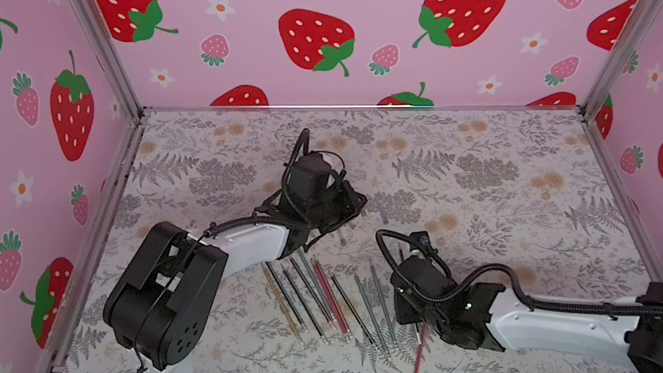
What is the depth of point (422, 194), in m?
1.08
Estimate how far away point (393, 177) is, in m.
1.11
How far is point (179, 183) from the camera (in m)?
1.10
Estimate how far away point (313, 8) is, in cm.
105.7
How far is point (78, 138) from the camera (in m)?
1.02
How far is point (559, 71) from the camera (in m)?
1.19
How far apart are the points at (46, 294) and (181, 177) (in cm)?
34.9
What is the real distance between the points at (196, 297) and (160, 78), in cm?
83.9
